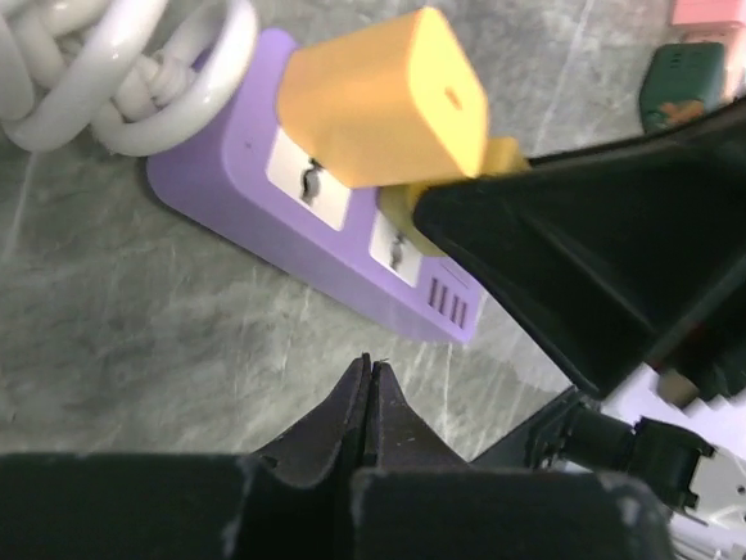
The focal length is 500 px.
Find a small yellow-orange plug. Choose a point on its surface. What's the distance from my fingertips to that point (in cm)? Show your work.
Where the fingertips would meet: at (373, 371), depth: about 14.9 cm
Small yellow-orange plug: at (383, 102), depth: about 11.6 cm
Ahead = object depth - fingertip depth = 11.6 - 14.9 = -3.3 cm
Right of the fingertips: about 0.4 cm
Down from the fingertips: about -6.6 cm
Total distance = sqrt(ahead^2 + right^2 + down^2) = sqrt((-3.3)^2 + 0.4^2 + (-6.6)^2) = 7.4 cm
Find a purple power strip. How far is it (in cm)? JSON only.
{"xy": [231, 179], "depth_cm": 12.6}
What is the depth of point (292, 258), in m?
0.17
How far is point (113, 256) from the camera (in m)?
0.14
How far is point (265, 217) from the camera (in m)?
0.14
